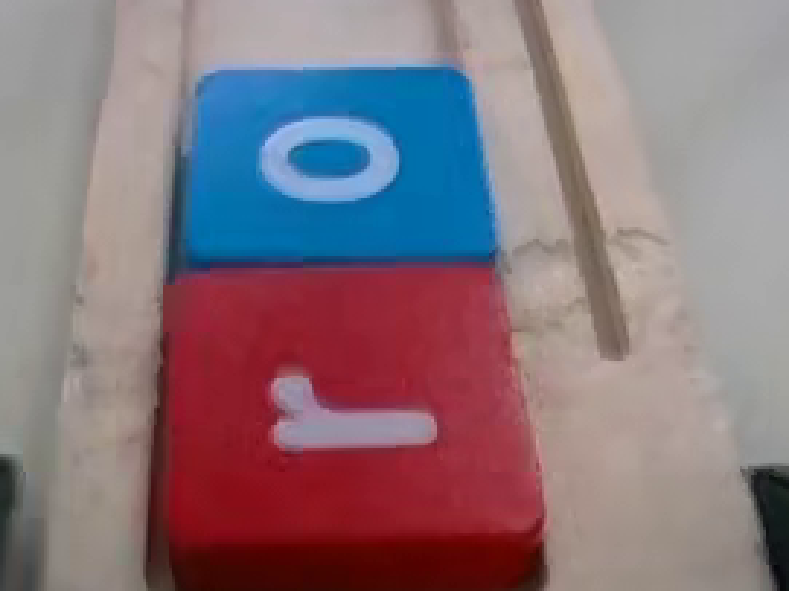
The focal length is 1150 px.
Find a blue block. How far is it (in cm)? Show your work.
Location: (345, 164)
Opposite edges: (188, 169), (485, 162)
Size in pixels = sqrt((485 - 188)^2 + (169 - 162)^2) = 297 px
Physical size ≈ 3.1 cm
Depth = focal length * physical size / size in pixels = 1150 * 3.1 / 297 = 12.0 cm
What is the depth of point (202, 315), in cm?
10.6
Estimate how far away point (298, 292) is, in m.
0.107
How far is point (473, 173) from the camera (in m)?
0.119
